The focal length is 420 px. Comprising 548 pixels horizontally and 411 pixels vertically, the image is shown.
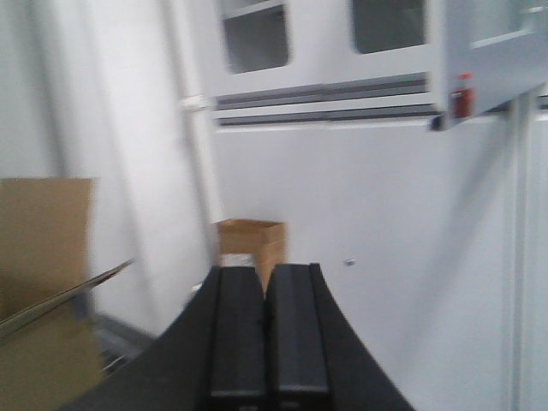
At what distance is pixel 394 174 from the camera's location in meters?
1.054

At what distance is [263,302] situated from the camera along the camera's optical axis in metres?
0.099

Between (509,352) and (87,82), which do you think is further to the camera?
(87,82)

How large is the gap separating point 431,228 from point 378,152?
224 millimetres

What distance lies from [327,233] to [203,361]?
3.861 feet

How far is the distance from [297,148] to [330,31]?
0.326 meters

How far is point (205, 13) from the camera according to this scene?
132.0cm

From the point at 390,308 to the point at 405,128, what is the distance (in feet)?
1.646

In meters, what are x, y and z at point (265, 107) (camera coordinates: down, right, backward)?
(-0.239, 0.001, -1.265)

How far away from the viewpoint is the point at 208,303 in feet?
0.315

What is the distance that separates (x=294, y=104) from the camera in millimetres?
1200

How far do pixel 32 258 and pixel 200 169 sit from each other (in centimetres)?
66.4

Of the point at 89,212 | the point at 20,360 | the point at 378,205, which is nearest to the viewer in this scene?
the point at 20,360

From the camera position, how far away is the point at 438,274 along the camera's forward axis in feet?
3.463

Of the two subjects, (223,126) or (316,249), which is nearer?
(316,249)

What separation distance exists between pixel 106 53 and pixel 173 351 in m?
1.405

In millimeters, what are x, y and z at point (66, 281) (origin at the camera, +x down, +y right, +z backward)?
(188, -397, -849)

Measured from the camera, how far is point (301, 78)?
3.799 feet

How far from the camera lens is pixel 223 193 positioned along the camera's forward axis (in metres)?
1.463

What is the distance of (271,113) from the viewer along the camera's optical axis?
4.131 feet

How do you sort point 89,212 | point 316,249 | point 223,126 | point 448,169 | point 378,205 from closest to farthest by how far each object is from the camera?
point 89,212 → point 448,169 → point 378,205 → point 316,249 → point 223,126

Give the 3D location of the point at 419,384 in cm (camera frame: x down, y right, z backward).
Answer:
(54.8, 42.7, -118.2)
